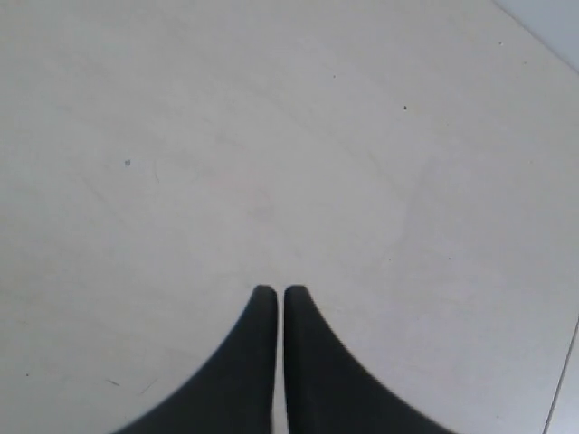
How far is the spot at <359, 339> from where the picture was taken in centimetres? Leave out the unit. 41.0
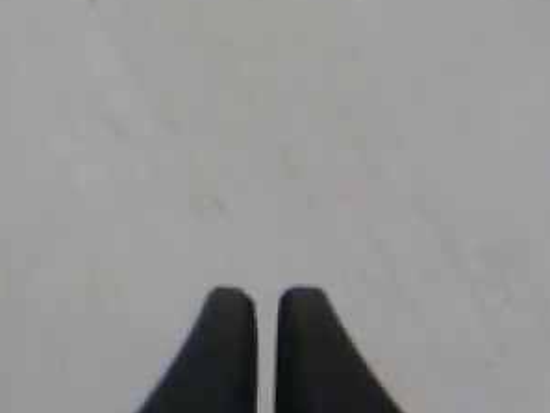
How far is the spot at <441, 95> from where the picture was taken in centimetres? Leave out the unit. 17.2
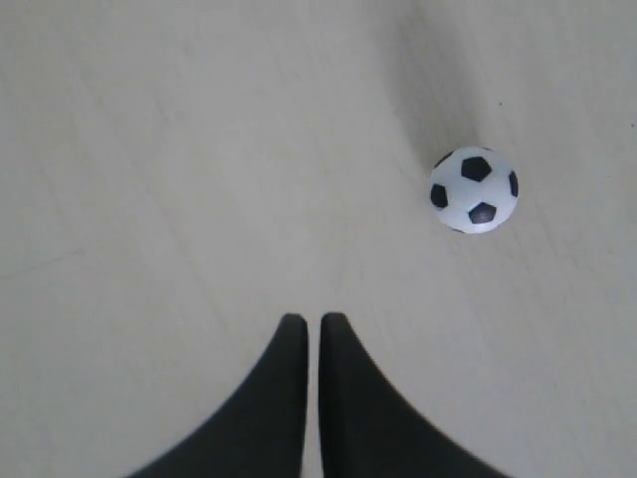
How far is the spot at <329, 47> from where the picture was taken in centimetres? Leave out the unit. 21.7
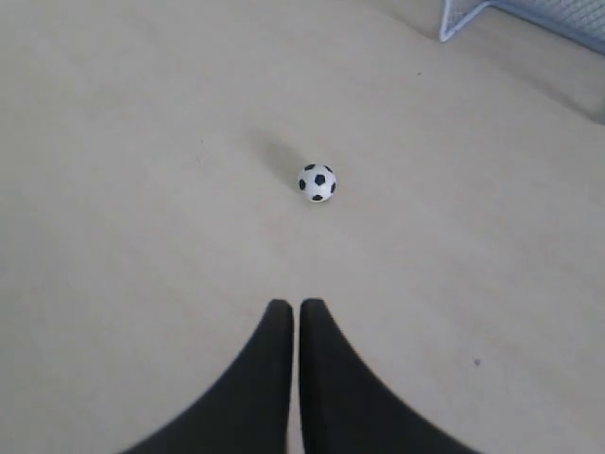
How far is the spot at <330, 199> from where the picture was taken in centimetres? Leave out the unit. 44.1
